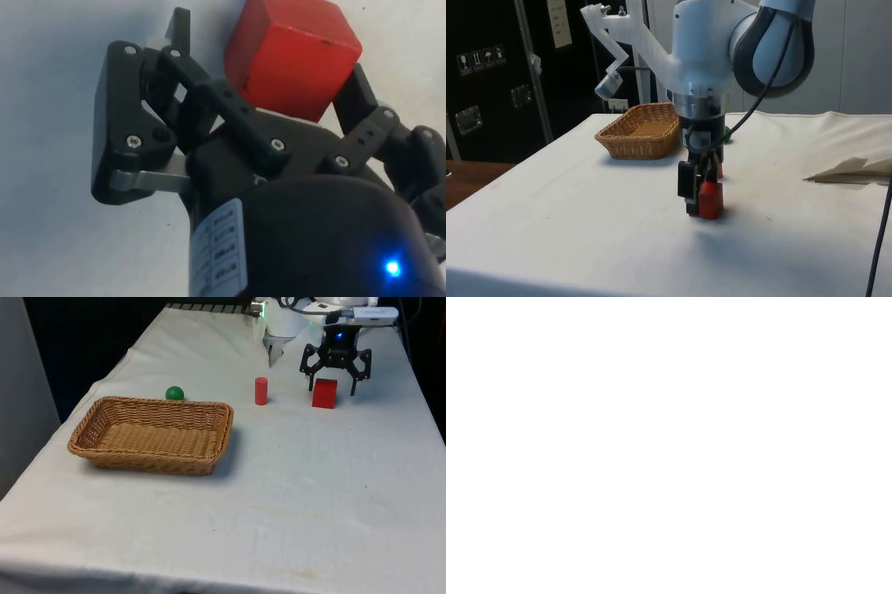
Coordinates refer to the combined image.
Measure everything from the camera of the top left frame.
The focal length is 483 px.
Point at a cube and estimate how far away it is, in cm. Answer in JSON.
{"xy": [292, 57], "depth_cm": 22.9}
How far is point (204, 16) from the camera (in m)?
0.27
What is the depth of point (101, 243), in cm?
38.8
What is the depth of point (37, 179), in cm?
34.3
